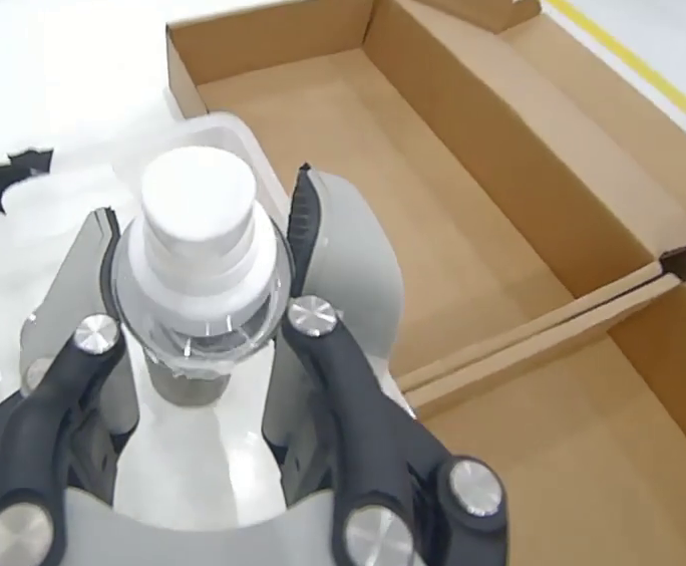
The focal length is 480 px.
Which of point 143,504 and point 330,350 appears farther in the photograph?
point 143,504

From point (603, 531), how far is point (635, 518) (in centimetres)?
2.3

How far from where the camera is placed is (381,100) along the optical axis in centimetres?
44.2

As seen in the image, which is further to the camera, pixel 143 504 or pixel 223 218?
pixel 143 504

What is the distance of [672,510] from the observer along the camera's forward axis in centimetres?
33.0

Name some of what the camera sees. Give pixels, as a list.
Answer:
- white bottle cap (198, 246)

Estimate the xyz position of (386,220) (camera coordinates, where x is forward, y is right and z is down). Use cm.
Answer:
(37.9, 3.2, -4.7)

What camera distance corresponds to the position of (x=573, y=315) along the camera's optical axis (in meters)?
0.297

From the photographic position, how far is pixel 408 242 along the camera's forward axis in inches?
14.72

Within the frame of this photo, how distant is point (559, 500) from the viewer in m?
0.316

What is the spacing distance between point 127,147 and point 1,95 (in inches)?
9.09

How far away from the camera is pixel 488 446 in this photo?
32.0 centimetres

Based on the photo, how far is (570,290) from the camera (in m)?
0.383

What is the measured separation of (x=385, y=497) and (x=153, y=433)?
0.239 metres

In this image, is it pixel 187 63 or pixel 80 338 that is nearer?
pixel 80 338

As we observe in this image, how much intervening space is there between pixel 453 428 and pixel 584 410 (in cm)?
8.8

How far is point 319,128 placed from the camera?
409 millimetres

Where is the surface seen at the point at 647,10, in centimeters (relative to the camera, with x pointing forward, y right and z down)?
(188.3, 114.3, -100.9)
